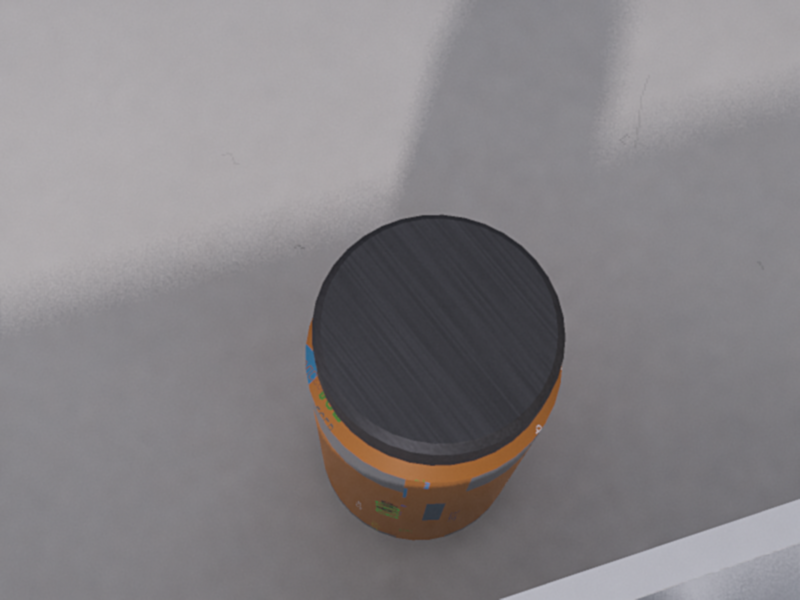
Q1. Of point x=374, y=246 and point x=191, y=344, is the latter farther from the camera?
A1. yes

Q2. Is point x=245, y=197 nearer to the point the photo was taken from than the jar @ x=431, y=371?
A2. no

Q3. If you measured from the camera, would point x=327, y=258 or point x=431, y=314 be closer?
A3. point x=431, y=314

Q4. What's the distance to point x=372, y=280 from the camera position in cm? Digits only.
A4. 23.2

Q5. Estimate how far from the lens point x=325, y=377 is. Use cm. Digits only.
A5. 22.5

